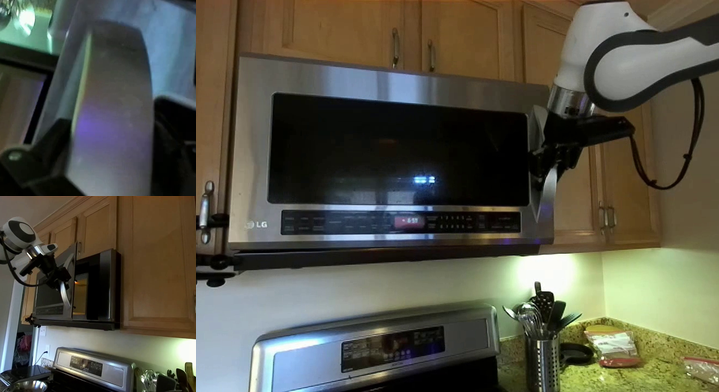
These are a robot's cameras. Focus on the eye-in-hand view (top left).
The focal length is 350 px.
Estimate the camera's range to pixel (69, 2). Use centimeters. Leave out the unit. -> 77.9
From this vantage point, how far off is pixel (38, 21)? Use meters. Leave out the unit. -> 0.883
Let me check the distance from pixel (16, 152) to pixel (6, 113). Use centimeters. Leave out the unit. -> 23.5
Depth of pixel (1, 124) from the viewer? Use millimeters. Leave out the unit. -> 340
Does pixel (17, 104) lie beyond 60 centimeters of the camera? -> No
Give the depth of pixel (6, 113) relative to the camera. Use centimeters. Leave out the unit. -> 34.7
